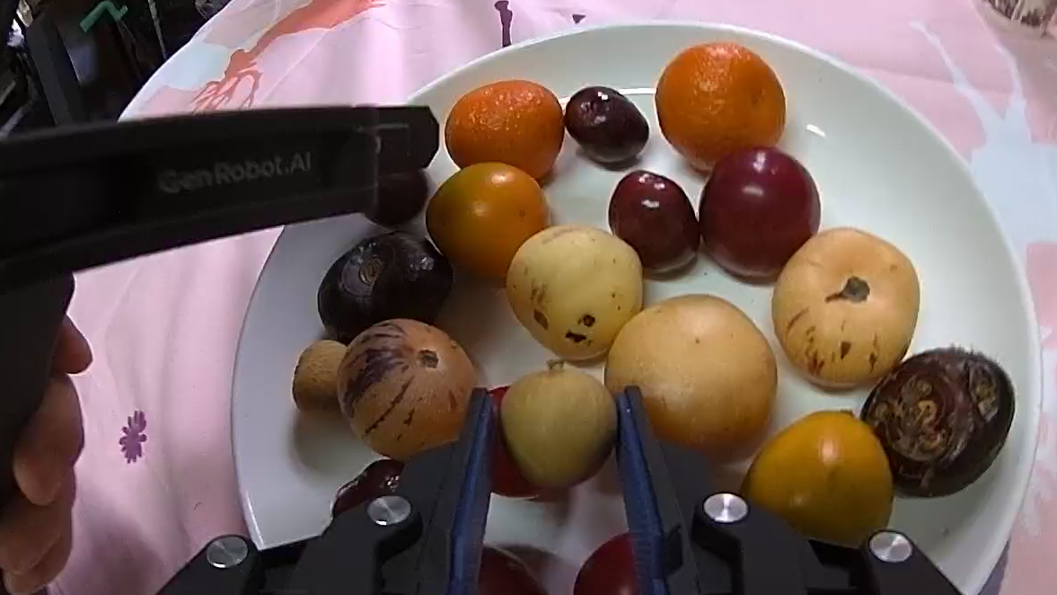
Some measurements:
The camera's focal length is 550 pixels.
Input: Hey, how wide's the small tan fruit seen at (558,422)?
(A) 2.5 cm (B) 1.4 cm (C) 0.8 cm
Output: A
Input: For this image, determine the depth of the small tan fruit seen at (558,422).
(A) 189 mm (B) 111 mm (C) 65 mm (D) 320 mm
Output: B
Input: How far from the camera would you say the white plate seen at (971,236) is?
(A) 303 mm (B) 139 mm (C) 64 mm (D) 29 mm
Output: B
